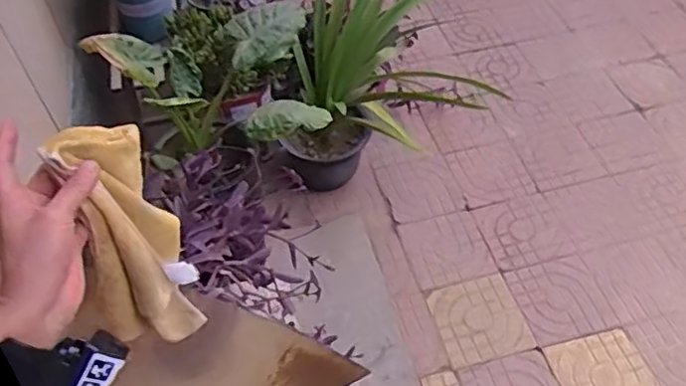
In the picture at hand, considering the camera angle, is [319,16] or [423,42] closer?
[319,16]

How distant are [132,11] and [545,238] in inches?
55.48

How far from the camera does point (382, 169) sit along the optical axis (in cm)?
218.3

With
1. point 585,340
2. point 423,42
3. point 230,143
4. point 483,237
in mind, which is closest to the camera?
point 230,143

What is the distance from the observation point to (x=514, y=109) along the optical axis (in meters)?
2.358

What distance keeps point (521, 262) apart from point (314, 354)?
1.000m

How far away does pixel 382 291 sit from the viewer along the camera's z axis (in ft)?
6.134

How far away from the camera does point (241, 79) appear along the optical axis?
1698 mm

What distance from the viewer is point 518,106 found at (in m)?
2.371

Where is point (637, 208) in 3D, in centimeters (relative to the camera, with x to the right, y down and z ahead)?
(94.5, 4.9, 203.4)

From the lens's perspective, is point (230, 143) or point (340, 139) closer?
point (230, 143)

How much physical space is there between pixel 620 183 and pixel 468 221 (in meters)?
0.540

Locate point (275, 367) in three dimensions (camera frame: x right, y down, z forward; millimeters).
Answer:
(-115, 300, 1091)

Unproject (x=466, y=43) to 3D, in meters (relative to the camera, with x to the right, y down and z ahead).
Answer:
(0.512, -0.619, 2.627)

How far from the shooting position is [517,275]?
1904 mm

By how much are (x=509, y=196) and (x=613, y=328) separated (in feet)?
1.753

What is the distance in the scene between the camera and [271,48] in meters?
1.463

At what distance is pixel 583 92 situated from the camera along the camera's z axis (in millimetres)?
2441

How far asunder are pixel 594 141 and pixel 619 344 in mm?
801

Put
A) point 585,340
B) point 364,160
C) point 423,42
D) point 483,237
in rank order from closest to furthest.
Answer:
1. point 585,340
2. point 483,237
3. point 364,160
4. point 423,42

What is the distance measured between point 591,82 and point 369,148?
0.956 m

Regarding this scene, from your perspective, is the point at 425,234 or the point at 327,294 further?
the point at 425,234

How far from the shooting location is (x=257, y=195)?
1385 mm
